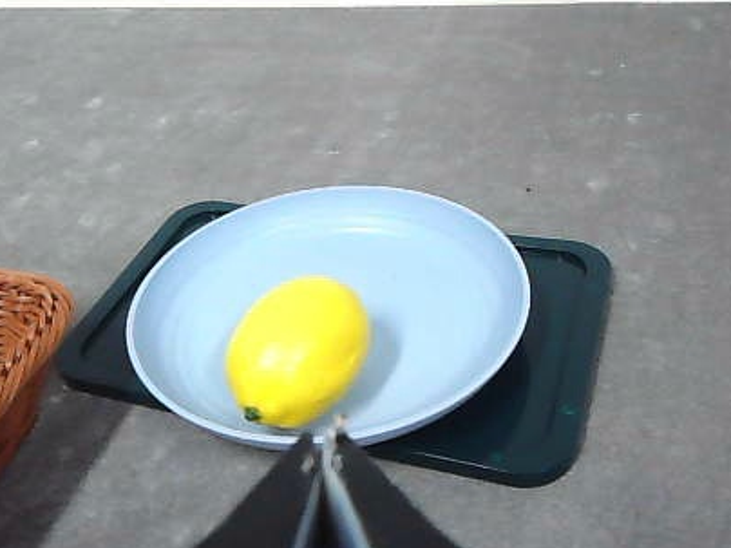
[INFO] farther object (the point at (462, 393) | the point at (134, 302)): point at (134, 302)
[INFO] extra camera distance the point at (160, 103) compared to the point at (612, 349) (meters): 0.262
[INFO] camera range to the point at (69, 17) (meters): 0.845
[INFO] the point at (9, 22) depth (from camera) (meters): 0.858
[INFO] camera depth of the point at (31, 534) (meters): 0.348
